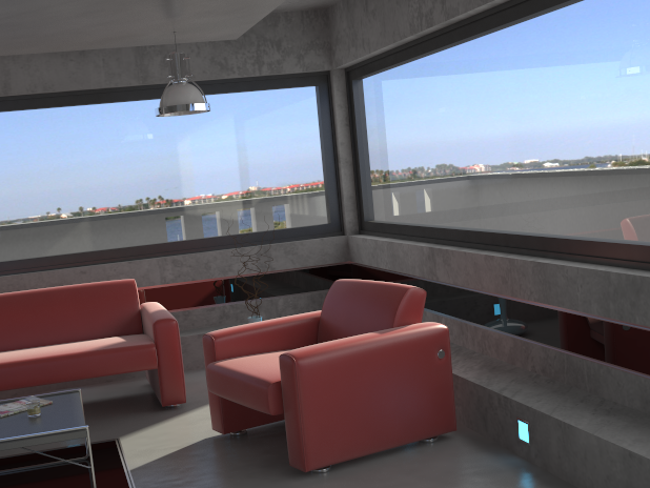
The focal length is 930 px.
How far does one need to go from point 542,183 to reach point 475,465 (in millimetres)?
1736

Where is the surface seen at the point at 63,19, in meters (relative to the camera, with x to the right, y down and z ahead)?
(-1.56, -1.34, 5.54)

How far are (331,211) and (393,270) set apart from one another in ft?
4.24

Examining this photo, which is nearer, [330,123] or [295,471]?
[295,471]

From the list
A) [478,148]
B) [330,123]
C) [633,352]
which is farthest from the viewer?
[330,123]

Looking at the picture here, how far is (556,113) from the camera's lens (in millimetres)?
5369

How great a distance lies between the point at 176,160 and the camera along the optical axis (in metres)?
8.23

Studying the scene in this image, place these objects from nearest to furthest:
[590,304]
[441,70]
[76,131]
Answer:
[590,304]
[441,70]
[76,131]

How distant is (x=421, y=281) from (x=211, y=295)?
2110mm

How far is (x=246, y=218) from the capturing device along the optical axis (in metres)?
8.44

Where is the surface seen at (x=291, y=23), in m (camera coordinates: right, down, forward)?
(-0.30, -1.94, 8.32)

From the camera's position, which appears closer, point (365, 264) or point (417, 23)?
point (417, 23)

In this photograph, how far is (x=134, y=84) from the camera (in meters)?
7.94

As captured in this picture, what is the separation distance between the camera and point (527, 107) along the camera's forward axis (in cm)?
567

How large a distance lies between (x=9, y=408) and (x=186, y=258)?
10.4ft

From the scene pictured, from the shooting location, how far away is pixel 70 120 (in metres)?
7.94

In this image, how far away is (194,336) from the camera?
7.88 metres

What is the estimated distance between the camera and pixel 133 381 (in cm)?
765

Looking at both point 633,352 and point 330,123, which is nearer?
point 633,352

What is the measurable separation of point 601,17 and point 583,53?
23 cm

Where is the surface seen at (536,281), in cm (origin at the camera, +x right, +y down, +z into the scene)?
(120, 21, 539)

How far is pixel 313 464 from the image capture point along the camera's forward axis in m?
4.86

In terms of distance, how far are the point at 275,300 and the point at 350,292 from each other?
2.69m
